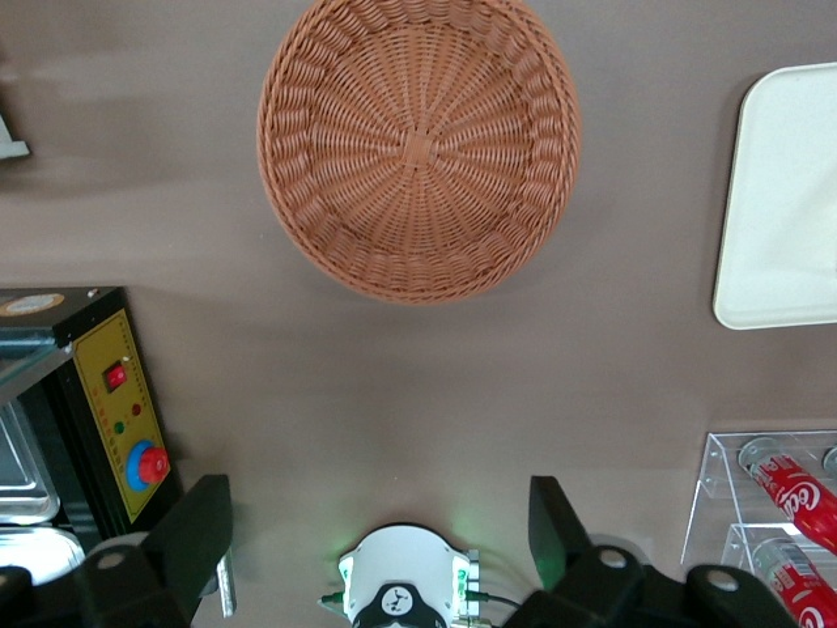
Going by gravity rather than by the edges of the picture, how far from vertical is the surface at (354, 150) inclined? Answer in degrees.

88

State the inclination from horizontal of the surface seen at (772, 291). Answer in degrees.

1

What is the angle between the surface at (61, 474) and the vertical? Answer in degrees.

73

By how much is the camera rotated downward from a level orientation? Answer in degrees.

67

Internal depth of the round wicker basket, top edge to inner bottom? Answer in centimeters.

5

